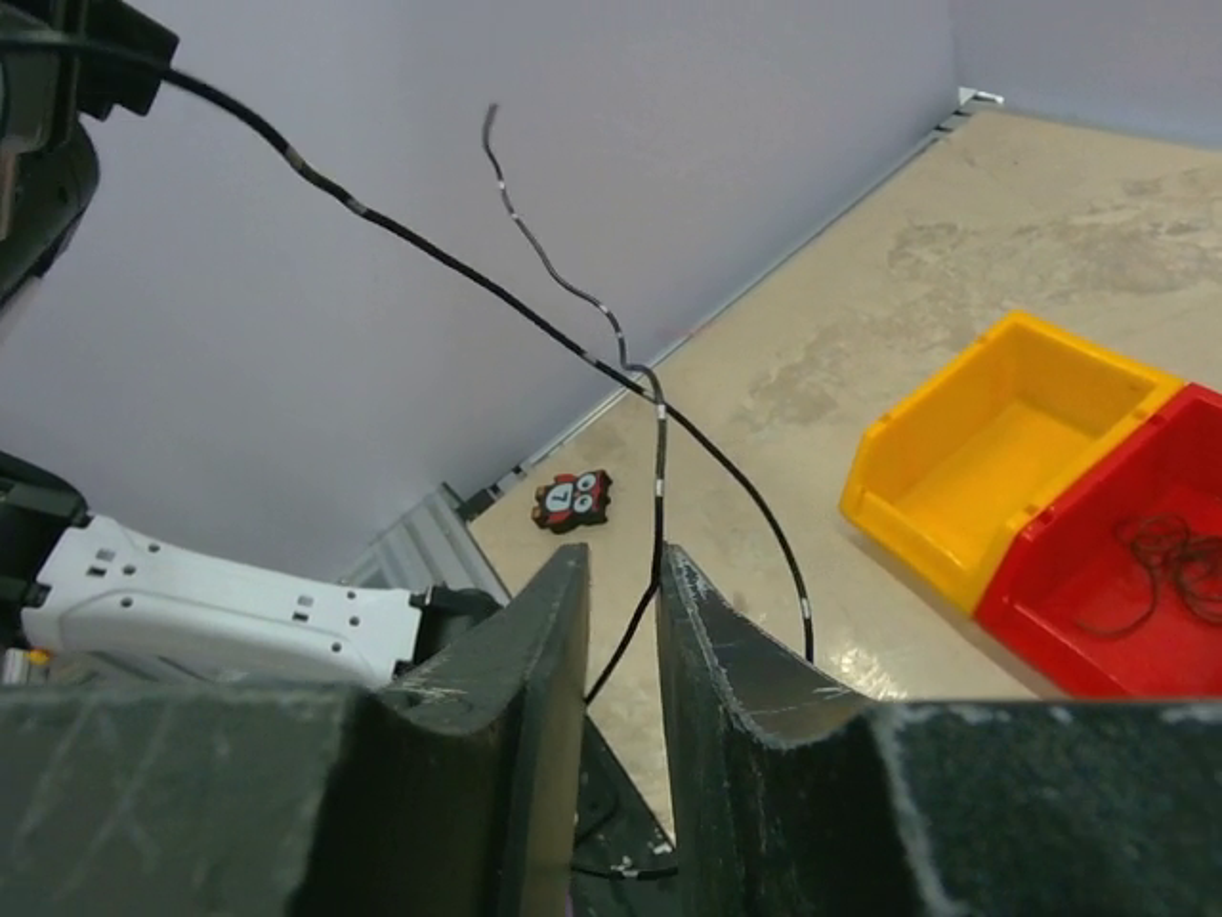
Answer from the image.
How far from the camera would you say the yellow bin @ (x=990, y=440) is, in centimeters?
54.8 cm
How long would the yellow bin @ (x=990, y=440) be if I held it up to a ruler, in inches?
7.1 in
